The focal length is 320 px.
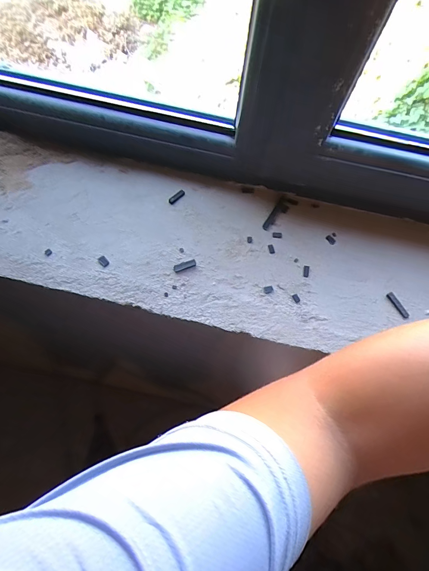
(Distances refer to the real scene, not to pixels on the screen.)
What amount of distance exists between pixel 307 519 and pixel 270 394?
0.07 m

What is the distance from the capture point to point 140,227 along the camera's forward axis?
18.02 inches

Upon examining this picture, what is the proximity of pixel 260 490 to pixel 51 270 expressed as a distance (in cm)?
37.4

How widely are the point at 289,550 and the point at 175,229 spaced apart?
0.38 metres

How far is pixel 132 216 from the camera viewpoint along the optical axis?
0.46 metres

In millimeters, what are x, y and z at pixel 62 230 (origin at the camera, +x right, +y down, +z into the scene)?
(-204, -74, 435)

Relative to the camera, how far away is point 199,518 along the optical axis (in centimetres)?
14.2

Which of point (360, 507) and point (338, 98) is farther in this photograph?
point (360, 507)

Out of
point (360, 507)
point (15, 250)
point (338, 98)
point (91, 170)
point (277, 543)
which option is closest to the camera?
point (277, 543)

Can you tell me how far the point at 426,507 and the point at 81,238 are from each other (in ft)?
7.90

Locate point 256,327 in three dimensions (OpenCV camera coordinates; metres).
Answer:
(0.054, 0.054, 0.415)

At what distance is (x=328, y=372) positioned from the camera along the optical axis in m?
0.21

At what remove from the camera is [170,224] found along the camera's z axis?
46.0cm

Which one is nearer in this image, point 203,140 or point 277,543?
point 277,543

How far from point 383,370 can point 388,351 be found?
1.4cm

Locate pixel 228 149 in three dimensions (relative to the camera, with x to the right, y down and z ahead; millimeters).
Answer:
(20, -191, 457)

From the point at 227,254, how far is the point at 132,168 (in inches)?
7.97

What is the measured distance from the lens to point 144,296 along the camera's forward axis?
16.48 inches

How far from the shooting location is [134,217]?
18.15 inches

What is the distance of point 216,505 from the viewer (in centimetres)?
14.7

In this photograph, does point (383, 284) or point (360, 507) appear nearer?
point (383, 284)

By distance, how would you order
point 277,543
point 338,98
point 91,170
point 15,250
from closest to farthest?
1. point 277,543
2. point 338,98
3. point 15,250
4. point 91,170

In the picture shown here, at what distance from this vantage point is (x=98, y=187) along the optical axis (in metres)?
0.48
